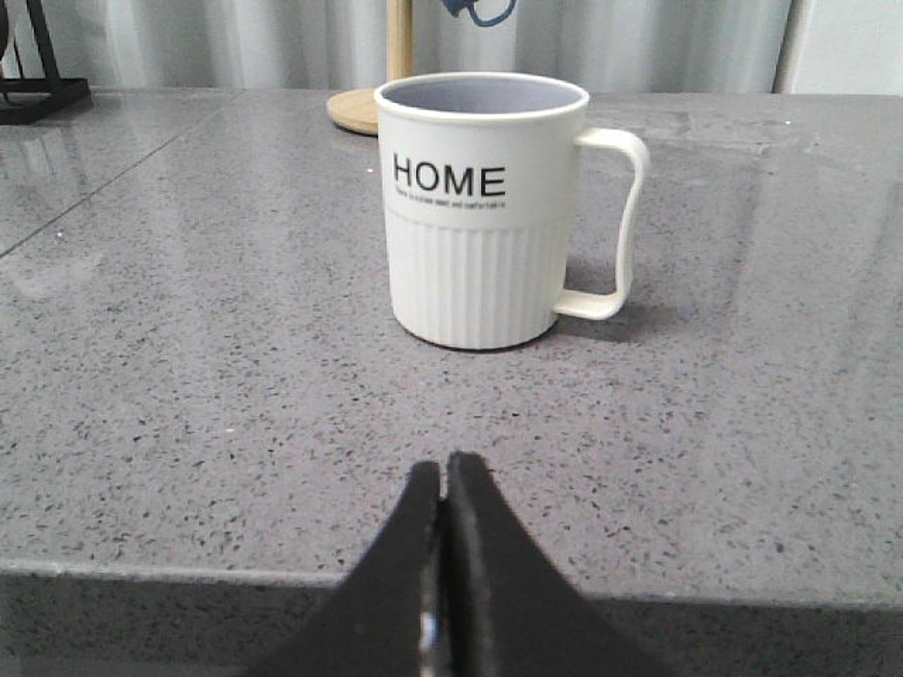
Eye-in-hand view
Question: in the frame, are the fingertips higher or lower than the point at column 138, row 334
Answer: Lower

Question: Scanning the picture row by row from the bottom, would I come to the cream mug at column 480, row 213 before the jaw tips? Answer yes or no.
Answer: No

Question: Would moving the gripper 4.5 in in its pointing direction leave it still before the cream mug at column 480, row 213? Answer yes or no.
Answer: Yes

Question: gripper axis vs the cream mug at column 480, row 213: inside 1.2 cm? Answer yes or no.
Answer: No

